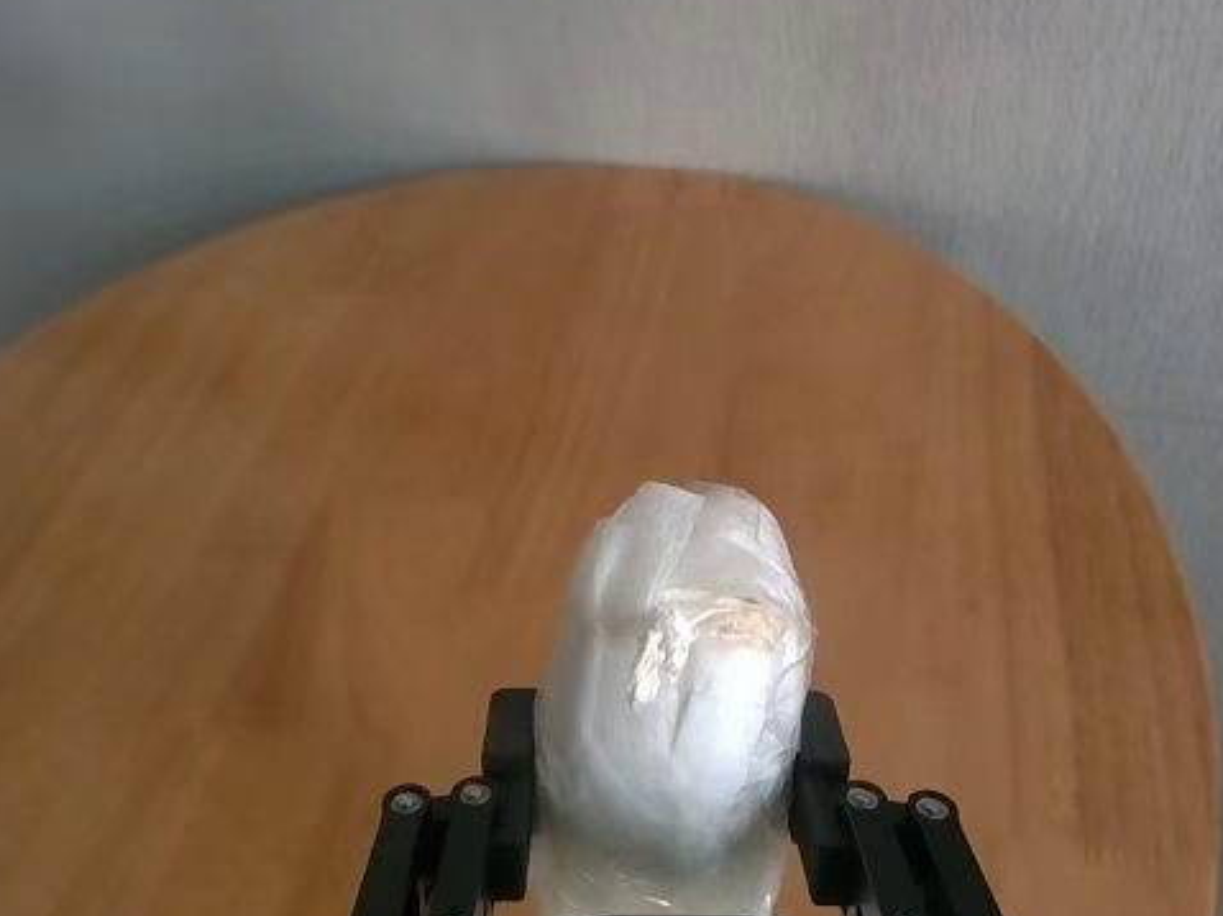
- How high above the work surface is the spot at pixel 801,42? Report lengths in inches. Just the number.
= 2.7
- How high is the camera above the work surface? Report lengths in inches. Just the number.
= 10.8
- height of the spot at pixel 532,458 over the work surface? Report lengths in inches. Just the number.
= 0.0
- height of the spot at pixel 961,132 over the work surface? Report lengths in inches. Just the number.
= 1.2
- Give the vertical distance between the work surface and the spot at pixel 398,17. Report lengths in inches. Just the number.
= 3.2
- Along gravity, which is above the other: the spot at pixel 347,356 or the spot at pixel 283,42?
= spot at pixel 283,42
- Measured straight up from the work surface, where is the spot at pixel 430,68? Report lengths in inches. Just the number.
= 2.1
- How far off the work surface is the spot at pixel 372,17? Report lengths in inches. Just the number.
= 3.2
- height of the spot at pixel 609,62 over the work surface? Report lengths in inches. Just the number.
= 2.3
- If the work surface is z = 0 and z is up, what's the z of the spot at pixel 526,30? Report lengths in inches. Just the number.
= 2.9
